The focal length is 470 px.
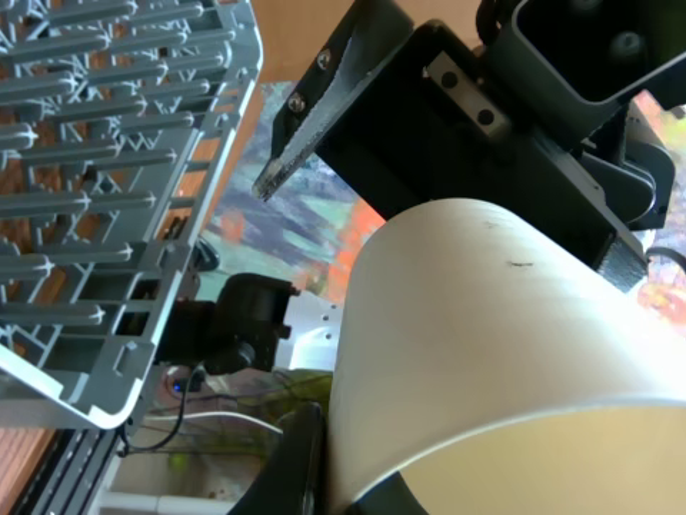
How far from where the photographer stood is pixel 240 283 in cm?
42.4

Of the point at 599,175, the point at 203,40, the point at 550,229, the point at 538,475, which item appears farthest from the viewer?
the point at 203,40

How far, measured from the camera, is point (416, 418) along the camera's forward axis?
0.067m

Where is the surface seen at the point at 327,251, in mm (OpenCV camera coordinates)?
(-32, -14, 992)

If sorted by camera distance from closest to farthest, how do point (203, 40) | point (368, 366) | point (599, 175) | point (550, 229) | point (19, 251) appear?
point (368, 366), point (550, 229), point (599, 175), point (19, 251), point (203, 40)

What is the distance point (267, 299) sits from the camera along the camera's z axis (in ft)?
1.373

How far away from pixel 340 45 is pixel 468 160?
0.067 metres

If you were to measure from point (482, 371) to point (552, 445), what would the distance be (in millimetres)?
64

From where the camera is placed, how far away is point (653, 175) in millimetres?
237

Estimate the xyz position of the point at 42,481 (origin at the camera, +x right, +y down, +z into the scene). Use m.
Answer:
(-0.231, 0.172, 0.347)

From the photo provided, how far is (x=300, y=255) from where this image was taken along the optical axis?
994 mm

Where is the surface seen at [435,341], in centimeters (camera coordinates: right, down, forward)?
(1.6, 1.4, 8.0)

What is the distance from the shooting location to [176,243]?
0.385m

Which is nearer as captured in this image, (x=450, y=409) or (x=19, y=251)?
(x=450, y=409)

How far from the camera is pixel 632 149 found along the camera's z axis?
0.765 ft

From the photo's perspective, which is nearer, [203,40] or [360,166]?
[360,166]

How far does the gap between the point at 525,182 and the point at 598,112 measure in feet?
0.105

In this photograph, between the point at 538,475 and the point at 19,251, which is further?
the point at 19,251

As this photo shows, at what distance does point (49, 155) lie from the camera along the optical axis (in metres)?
0.340

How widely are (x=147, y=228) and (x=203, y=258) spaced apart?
0.134m

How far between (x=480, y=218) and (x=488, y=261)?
28mm

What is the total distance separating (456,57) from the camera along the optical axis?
0.169 metres

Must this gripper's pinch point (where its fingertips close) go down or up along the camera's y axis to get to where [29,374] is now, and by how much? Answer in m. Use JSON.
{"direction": "down", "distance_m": 0.027}

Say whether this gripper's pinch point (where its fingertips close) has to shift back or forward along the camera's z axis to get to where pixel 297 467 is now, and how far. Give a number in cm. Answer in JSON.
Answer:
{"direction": "back", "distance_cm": 3.0}

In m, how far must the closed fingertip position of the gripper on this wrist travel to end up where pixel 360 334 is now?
0.019

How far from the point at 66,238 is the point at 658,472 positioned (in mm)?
398

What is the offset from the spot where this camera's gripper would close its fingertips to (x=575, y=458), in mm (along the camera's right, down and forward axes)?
(59, 14, 17)
